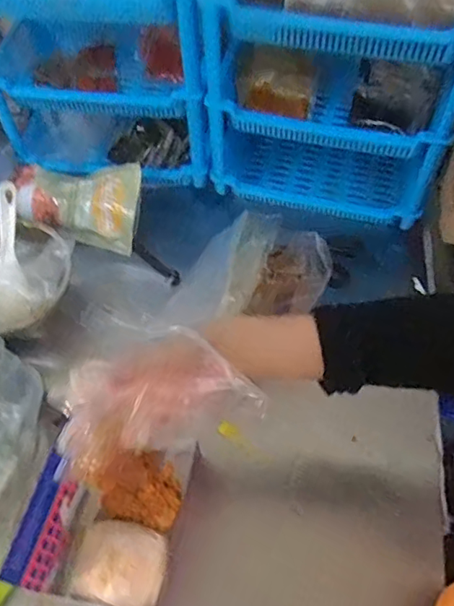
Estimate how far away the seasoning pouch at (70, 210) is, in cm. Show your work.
Opposite edges: (16, 210), (139, 210)
True size ~ 18.2 cm
Size in pixels = 139 - 16 = 123 px
Focal length ~ 530 px
Depth = focal length * true size / size in pixels = 530 * 18.2 / 123 = 78.4 cm
